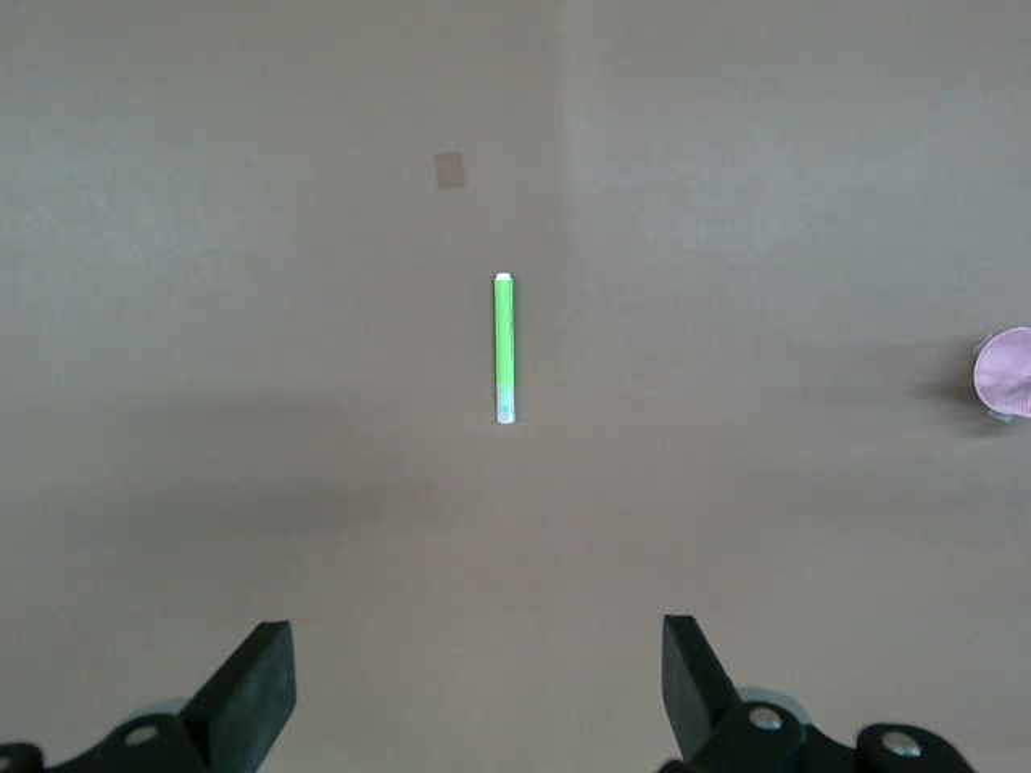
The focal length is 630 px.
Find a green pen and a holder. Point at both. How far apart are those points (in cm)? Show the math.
Green pen: pixel (503, 350), depth ≈ 55.4 cm
Holder: pixel (1004, 374), depth ≈ 55.5 cm
Gap across the image ≈ 44.9 cm
Depth gap = 55.5 - 55.4 = 0.1 cm
Distance = √(gap across the image² + depth gap²) = √(44.9² + 0.1²) = 44.9 cm
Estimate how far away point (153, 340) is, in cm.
54.7
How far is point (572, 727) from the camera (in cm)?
62.5
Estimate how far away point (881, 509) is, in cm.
59.6
